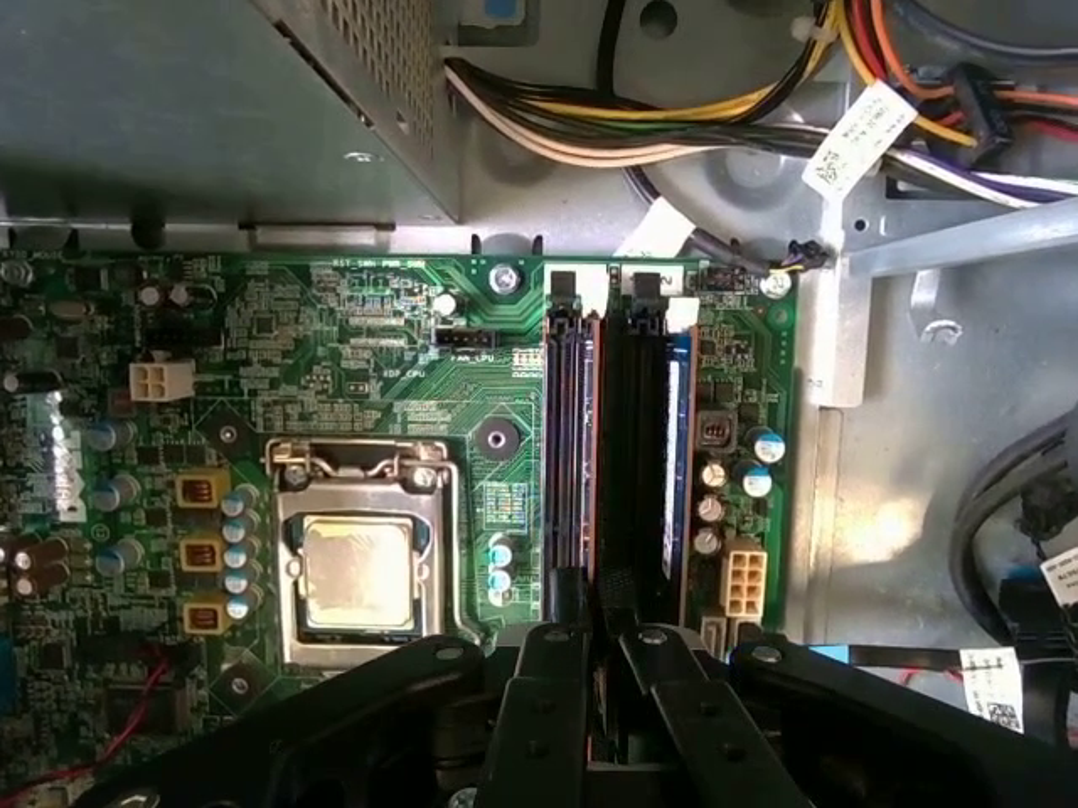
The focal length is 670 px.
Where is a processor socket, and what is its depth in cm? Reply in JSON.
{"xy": [357, 584], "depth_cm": 18.4}
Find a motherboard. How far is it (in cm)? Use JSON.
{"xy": [287, 467], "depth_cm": 18.2}
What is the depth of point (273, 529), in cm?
18.3
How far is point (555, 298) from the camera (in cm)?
16.1
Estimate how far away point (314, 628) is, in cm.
18.8
